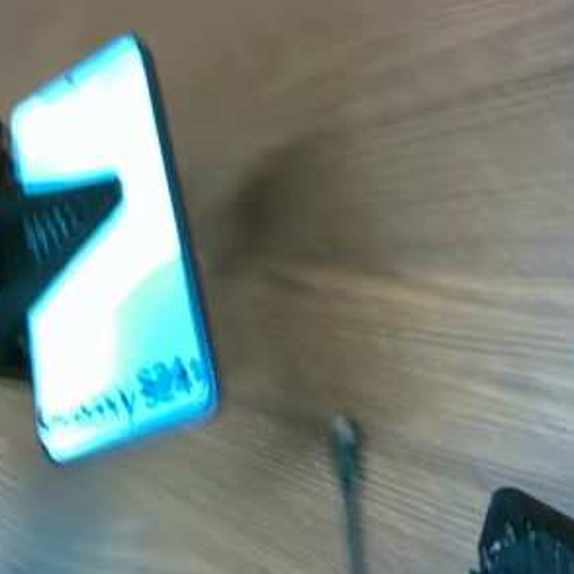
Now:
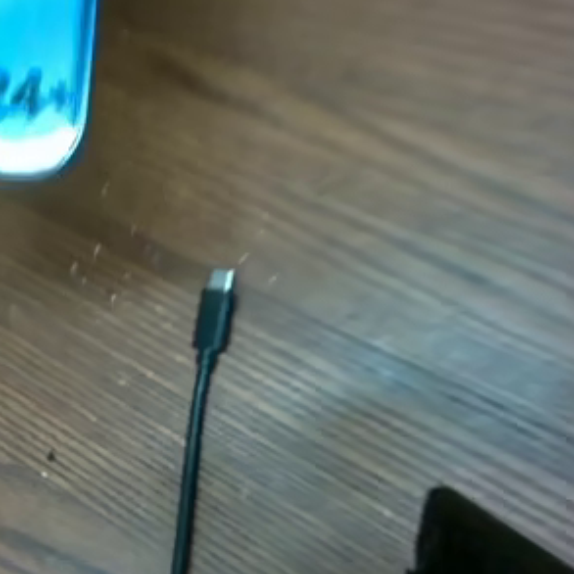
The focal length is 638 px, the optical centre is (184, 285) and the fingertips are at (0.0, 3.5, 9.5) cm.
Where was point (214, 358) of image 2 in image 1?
[349, 482]
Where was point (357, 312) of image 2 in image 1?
[444, 430]
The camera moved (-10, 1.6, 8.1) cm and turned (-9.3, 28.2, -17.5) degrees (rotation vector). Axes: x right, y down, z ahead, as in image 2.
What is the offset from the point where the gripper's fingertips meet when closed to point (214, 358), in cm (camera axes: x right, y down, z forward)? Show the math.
Same point in image 1: (349, 482)
Lens distortion: small
With the camera's turn undone = (349, 482) rotated by (9.3, -28.2, 17.5) degrees = (-18, 366)
Parallax in x = -18 - 214 = -232 px
Pixels from centre = -18 - 184 = -202 px
Depth = (focal length * move right - pixels from centre * move ahead) / parallax = (638 * (-10) - (-202) * 8.1) / (-232) = (-6380 - (-1636.2)) / (-232) = -4743.8 / (-232) = 20.4 cm
Right of the camera = (x - centre x) * depth / focal length = (214 - 184) * 20.4 / 638 = 1.0 cm
Down from the camera = (y - centre y) * depth / focal length = (358 - 285) * 20.4 / 638 = 2.3 cm
Offset = (right, down, depth) - fingertips = (1.0, 2.3, 20.4) - (0.0, 3.5, 9.5) = (1.0, -1.2, 10.9) cm
Between the fingers? no
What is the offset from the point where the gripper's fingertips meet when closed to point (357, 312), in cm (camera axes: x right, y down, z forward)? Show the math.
Same point in image 1: (444, 430)
Lens distortion: small
With the camera's turn undone = (444, 430) rotated by (9.3, -28.2, 17.5) degrees = (83, 338)
Parallax in x = 83 - 357 = -274 px
Pixels from centre = 83 - 184 = -101 px
Depth = (focal length * move right - pixels from centre * move ahead) / parallax = (638 * (-10) - (-101) * 8.1) / (-274) = (-6380 - (-818.1)) / (-274) = -5561.9 / (-274) = 20.3 cm
Right of the camera = (x - centre x) * depth / focal length = (357 - 184) * 20.3 / 638 = 5.5 cm
Down from the camera = (y - centre y) * depth / focal length = (312 - 285) * 20.3 / 638 = 0.9 cm
Offset = (right, down, depth) - fingertips = (5.5, 0.9, 20.3) - (0.0, 3.5, 9.5) = (5.5, -2.6, 10.8) cm
Between the fingers? no
